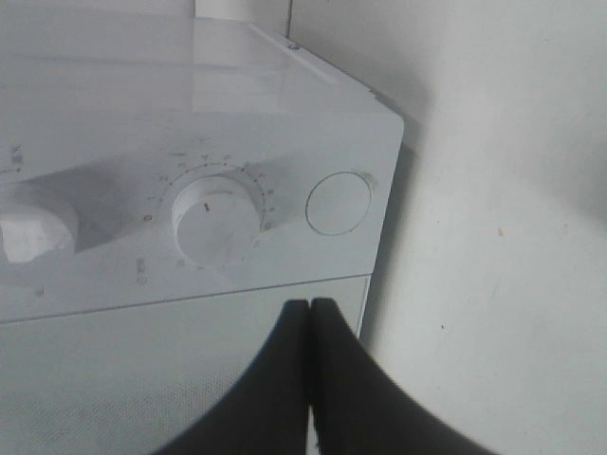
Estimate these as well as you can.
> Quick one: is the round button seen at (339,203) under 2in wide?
yes
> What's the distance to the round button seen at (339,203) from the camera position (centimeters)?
In camera coordinates, the round button seen at (339,203) has a depth of 23.4cm.
